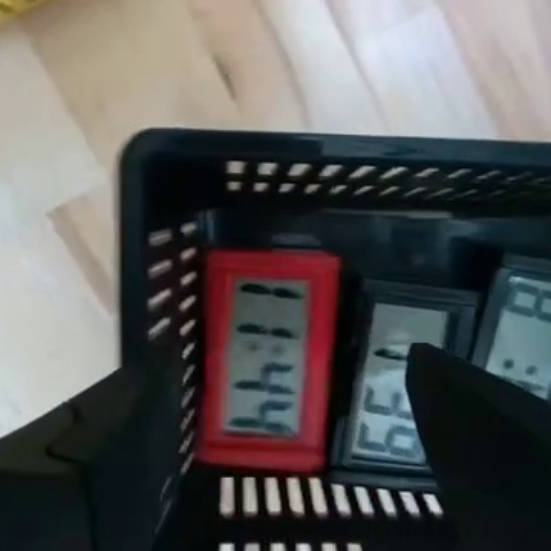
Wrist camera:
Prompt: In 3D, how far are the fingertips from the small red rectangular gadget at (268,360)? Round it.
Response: 3 cm

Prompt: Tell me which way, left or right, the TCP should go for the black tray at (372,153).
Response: Right

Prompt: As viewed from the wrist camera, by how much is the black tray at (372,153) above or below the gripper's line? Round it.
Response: 4 cm up

